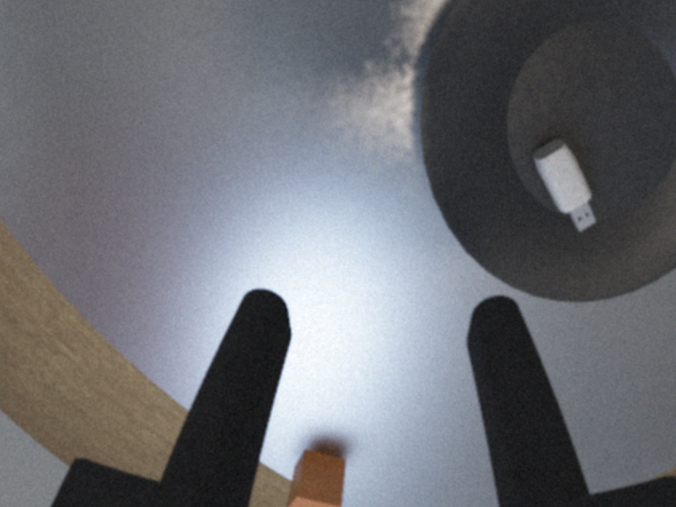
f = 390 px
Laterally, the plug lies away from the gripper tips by 0.07 m right.
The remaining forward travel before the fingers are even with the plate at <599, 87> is 0.06 m.
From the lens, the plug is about 0.13 m away.
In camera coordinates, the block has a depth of 0.24 m.
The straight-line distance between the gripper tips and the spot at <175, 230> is 0.12 m.
